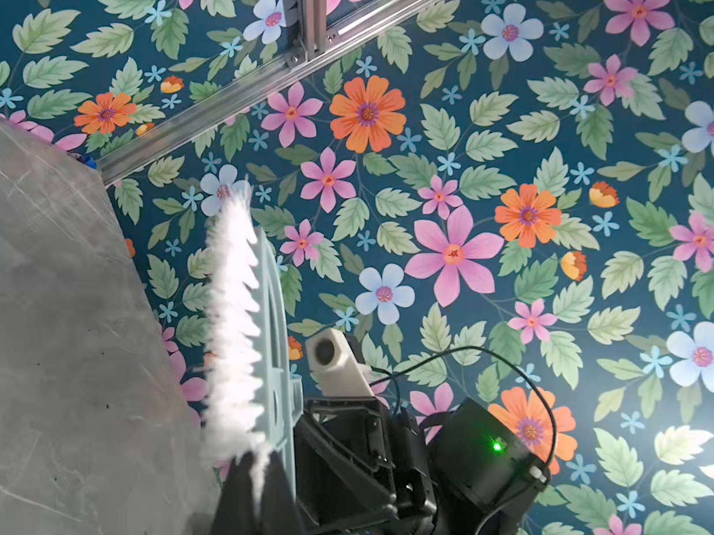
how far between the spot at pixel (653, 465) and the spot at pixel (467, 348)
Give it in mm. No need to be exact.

272 millimetres

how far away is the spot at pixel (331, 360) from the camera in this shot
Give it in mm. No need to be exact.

344 millimetres

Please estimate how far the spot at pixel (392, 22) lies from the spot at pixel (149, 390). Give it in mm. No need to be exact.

628 millimetres

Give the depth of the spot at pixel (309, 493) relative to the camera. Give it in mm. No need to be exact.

268 millimetres

